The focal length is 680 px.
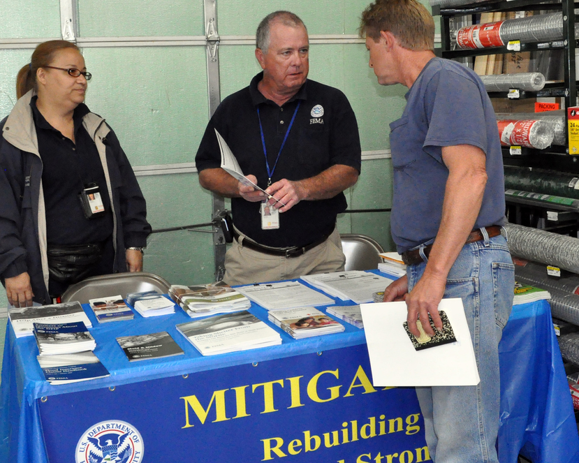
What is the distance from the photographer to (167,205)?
3587 mm

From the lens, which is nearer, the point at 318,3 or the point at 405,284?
the point at 405,284

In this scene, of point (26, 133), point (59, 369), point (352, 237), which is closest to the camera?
point (59, 369)

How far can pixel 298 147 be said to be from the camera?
292cm

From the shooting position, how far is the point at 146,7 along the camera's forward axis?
3397 millimetres

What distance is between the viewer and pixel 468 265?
186 centimetres

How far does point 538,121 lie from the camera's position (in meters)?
2.62

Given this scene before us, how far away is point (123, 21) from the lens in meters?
3.36

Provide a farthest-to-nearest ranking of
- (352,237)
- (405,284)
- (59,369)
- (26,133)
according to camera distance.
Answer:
(352,237)
(26,133)
(405,284)
(59,369)

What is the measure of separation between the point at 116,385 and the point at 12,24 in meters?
2.13

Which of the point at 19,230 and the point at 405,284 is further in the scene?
the point at 19,230

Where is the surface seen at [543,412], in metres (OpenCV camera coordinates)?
(0.85, 0.61, 2.31)

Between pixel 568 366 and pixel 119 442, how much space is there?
1.85 meters

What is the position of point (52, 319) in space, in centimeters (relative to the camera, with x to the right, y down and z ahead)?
(-77, 28, 217)

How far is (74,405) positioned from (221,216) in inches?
64.0

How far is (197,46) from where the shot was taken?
3524 mm

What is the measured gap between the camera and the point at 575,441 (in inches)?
89.8

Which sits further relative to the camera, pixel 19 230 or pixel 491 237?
pixel 19 230

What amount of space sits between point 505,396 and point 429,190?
864 mm

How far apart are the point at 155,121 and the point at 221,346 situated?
187cm

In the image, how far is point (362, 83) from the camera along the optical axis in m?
3.93

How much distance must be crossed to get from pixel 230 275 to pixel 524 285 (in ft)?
4.18

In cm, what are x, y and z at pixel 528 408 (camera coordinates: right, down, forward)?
(82, 61, 235)
